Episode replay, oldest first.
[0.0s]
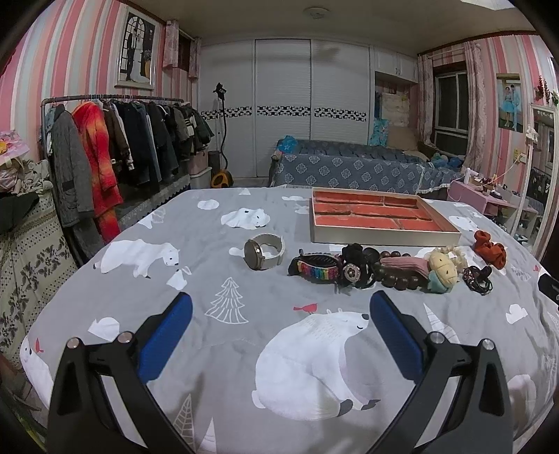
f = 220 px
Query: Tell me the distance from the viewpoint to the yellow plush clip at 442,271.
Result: 23.8 centimetres
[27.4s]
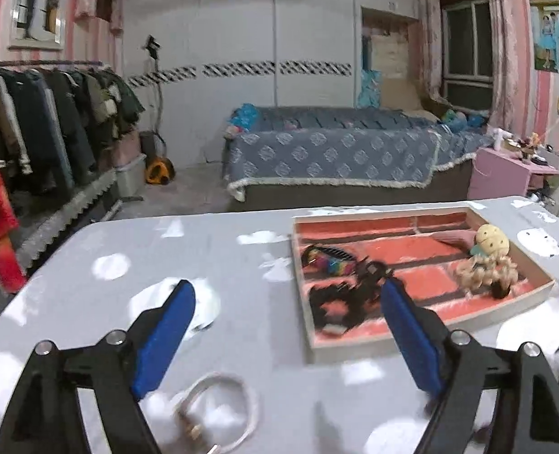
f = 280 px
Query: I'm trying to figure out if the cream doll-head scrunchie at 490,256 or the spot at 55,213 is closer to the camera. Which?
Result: The cream doll-head scrunchie at 490,256
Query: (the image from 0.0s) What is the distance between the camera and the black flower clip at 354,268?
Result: 24.9 centimetres
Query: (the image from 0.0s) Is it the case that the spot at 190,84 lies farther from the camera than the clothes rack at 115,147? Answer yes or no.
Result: Yes
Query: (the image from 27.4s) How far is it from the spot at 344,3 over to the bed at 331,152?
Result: 265.1 centimetres
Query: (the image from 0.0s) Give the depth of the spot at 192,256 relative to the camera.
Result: 34.0 centimetres
